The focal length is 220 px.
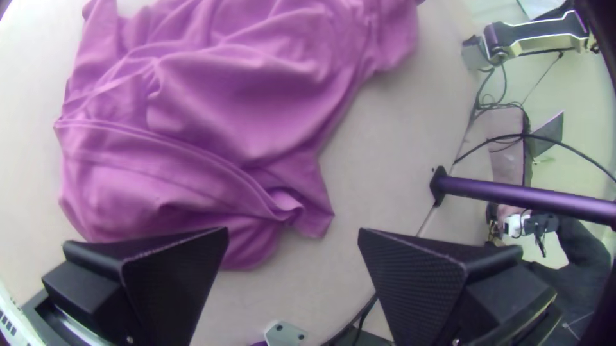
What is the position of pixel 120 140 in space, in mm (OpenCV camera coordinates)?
(-117, -25, 116)

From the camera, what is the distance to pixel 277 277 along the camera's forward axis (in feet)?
0.692

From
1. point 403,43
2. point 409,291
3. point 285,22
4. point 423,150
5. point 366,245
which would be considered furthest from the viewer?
point 423,150

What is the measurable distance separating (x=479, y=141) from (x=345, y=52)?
0.407m

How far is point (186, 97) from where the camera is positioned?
13.2 centimetres

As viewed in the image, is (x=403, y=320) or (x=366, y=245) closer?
(x=403, y=320)

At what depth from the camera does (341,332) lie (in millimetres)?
255

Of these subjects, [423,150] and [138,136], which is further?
[423,150]

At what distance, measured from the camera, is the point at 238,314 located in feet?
0.652

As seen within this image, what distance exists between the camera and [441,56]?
0.288 metres

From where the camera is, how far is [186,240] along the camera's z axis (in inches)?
2.73

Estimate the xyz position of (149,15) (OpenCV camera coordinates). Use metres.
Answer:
(-0.137, -0.155, 0.135)

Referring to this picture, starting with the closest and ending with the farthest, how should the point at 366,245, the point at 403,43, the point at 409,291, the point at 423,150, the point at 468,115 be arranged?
the point at 409,291 < the point at 366,245 < the point at 403,43 < the point at 423,150 < the point at 468,115

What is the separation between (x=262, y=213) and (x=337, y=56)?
158 mm

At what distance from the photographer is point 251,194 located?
160mm

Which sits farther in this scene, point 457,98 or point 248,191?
point 457,98

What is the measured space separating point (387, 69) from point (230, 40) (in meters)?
0.172

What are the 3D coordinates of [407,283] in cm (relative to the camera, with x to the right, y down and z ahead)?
(4.1, 3.8, 6.5)

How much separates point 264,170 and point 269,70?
0.077 metres

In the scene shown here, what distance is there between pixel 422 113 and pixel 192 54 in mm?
294

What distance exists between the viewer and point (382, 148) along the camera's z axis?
244 mm

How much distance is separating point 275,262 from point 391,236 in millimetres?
153

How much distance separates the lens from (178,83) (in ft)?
0.421
